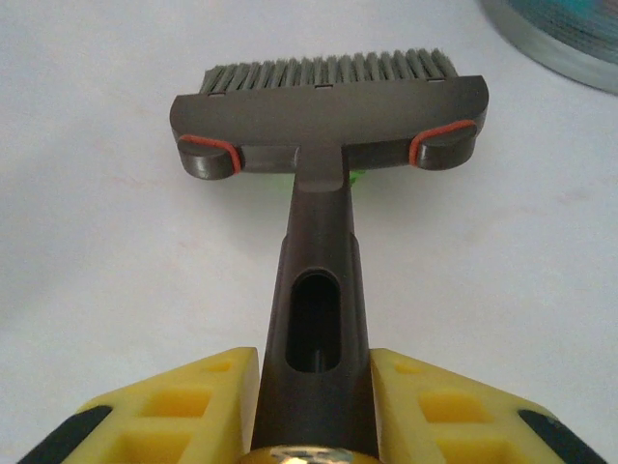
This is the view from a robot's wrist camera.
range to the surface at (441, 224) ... 7 in
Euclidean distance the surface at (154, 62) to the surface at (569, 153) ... 10 in
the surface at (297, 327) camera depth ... 4 in
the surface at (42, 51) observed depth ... 10 in
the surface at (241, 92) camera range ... 7 in
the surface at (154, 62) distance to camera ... 10 in
